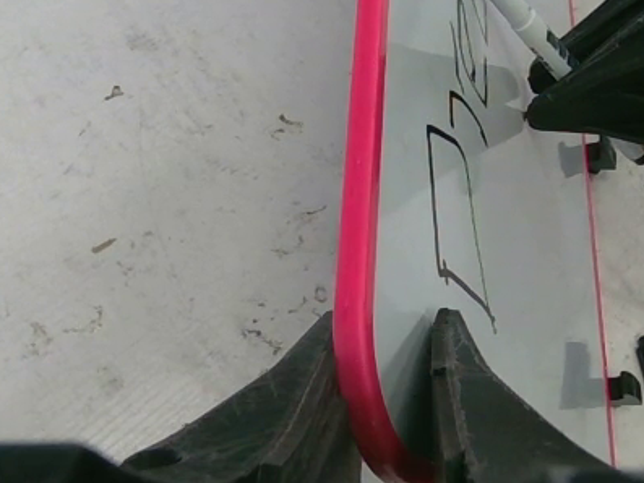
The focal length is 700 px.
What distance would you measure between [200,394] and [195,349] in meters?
0.02

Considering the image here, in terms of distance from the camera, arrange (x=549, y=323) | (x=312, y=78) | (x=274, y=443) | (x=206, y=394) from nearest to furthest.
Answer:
1. (x=274, y=443)
2. (x=549, y=323)
3. (x=206, y=394)
4. (x=312, y=78)

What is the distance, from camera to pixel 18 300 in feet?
1.15

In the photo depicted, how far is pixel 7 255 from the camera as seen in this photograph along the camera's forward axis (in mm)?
358

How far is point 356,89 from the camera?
13.3 cm

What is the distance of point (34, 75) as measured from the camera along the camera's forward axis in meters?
0.40

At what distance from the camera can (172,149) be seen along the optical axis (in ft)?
1.31

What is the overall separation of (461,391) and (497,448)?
0.02 metres

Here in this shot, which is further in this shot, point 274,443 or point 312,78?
point 312,78

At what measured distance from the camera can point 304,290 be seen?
38.0 cm

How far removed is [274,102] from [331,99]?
0.116ft

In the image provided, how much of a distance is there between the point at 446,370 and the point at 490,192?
0.10 m

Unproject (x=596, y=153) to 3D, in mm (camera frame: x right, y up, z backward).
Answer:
(182, 59, -446)

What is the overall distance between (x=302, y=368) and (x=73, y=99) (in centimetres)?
33.3

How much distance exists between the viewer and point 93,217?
14.73 inches

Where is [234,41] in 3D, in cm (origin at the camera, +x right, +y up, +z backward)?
(-5.1, 12.1, -43.6)

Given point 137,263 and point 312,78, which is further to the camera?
point 312,78

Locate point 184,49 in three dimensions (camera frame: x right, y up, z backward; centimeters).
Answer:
(-7.9, 11.3, -42.6)

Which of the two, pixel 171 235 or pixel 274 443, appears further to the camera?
pixel 171 235

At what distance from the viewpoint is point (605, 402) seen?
36.0 cm

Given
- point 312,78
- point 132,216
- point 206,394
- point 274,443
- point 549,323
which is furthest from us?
point 312,78

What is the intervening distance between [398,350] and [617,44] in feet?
0.54

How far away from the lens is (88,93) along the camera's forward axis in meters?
0.40
